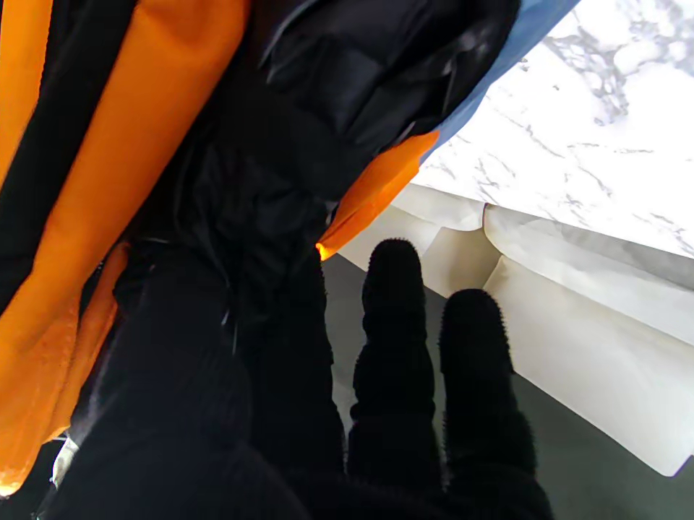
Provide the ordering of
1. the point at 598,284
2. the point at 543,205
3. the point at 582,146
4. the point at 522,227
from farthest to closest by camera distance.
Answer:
the point at 522,227 > the point at 598,284 > the point at 543,205 > the point at 582,146

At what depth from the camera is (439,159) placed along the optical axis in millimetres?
436

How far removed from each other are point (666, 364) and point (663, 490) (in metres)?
0.141

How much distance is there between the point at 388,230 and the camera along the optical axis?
803 millimetres

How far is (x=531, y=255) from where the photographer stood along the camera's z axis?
631 mm

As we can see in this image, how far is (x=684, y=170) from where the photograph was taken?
252 mm

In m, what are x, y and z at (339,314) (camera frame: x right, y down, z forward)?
(-0.017, 0.104, 0.750)

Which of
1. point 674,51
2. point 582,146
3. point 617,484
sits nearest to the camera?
point 674,51

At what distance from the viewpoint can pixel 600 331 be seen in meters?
0.555

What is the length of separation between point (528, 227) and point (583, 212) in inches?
11.26

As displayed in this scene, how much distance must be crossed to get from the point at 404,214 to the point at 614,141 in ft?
1.793

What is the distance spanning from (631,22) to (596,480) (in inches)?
20.06

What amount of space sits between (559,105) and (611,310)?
0.405 meters

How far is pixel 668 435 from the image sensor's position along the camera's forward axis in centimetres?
47.7

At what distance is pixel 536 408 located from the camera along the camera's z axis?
0.555 metres

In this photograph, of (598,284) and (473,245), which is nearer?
(598,284)

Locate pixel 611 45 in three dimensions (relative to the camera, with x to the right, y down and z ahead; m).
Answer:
(0.122, -0.100, 0.200)

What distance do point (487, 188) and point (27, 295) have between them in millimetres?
427

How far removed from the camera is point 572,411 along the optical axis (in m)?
0.536

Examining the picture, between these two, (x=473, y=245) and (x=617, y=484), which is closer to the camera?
(x=617, y=484)

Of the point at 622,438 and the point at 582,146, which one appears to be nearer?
the point at 582,146

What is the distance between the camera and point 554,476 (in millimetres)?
511

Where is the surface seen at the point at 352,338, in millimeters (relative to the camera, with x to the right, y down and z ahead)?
(7, 140, 703)
